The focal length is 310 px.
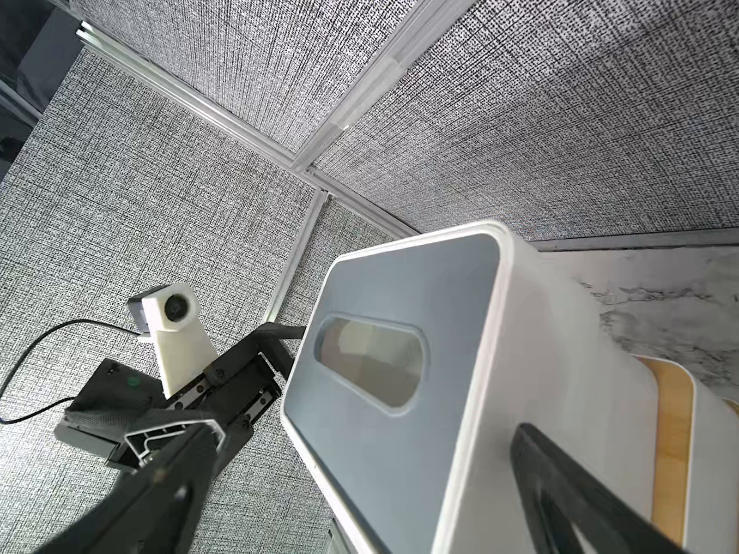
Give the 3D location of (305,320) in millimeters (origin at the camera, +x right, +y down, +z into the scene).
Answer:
(-174, 109, 837)

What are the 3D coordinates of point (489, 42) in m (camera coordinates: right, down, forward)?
(0.125, -0.230, 0.322)

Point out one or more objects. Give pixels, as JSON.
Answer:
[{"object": "top box", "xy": [392, 382]}]

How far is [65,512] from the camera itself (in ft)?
2.083

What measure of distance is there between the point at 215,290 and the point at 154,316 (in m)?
0.552

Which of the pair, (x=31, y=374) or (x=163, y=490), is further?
(x=31, y=374)

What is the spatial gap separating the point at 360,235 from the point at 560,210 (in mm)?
505

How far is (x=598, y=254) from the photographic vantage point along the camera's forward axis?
548 mm

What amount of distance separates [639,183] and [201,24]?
0.693 metres

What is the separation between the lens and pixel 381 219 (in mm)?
889

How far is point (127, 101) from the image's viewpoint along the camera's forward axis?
26.15 inches

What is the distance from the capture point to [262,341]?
29.0 centimetres

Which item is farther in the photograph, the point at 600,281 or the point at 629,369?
the point at 600,281

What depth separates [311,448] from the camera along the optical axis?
0.176 meters

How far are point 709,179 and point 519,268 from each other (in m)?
0.430

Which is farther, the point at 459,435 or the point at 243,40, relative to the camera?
the point at 243,40

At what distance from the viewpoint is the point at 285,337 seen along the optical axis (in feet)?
0.979

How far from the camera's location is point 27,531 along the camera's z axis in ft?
2.004
